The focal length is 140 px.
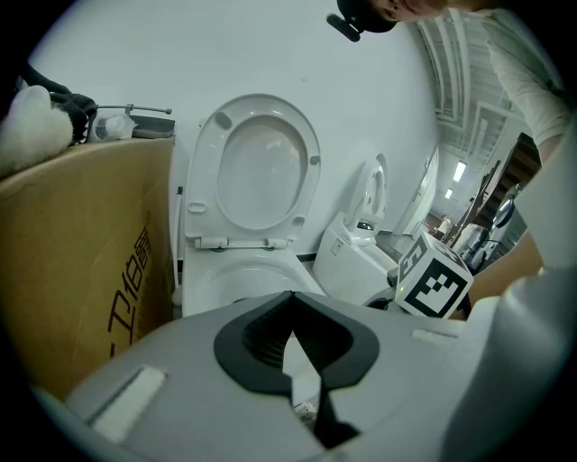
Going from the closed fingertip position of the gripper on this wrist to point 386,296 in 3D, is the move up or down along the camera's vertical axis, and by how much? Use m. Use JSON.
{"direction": "down", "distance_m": 0.052}

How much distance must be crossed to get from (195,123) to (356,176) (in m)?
0.96

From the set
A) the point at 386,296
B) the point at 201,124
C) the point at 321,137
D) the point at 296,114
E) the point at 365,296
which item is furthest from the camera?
the point at 365,296

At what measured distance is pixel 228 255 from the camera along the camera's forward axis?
370 mm

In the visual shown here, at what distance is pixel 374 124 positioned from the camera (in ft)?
2.24

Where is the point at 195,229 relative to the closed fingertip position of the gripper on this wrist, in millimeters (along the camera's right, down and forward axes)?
(-240, -52, 183)

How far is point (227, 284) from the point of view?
39.4 cm

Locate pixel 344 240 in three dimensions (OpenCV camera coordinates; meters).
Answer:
(0.335, 0.071, 0.800)

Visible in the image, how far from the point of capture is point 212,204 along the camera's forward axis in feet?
0.95

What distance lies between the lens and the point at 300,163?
0.38m

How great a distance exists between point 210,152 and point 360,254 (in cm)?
80.8

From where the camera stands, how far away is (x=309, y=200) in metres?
0.44

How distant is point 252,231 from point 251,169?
175 mm

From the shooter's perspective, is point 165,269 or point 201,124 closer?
point 201,124

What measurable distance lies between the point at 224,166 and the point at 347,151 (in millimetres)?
729

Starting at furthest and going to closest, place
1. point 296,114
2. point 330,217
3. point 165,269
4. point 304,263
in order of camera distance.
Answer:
point 304,263 > point 330,217 > point 165,269 > point 296,114

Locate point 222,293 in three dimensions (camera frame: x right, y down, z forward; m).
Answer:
(-0.213, 0.203, 0.376)

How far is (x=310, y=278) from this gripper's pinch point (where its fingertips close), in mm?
337

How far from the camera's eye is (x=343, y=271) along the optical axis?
0.81m

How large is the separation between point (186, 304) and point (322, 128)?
32.04 inches

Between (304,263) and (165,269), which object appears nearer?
(165,269)

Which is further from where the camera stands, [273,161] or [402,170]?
[402,170]

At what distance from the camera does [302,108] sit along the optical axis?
471mm

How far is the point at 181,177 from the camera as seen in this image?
409 millimetres

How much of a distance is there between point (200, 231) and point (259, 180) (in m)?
0.20

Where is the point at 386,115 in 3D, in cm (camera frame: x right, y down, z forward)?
(68.8, -81.1, 68.3)

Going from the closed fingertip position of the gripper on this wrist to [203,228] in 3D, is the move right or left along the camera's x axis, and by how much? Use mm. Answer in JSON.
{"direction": "left", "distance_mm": 224}
